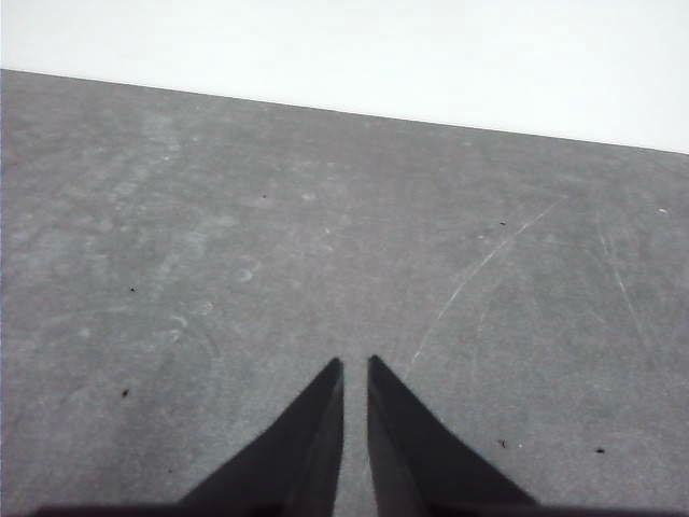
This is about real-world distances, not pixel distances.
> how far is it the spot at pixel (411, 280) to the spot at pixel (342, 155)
23.6 centimetres
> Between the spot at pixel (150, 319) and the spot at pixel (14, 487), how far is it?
11.3 centimetres
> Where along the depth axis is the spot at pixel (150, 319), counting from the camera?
29.9 centimetres
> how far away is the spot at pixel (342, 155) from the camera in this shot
55.3 centimetres
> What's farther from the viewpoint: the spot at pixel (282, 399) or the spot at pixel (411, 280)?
the spot at pixel (411, 280)
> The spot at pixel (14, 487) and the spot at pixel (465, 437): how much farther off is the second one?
5.1 centimetres
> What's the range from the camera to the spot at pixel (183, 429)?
23.9 centimetres
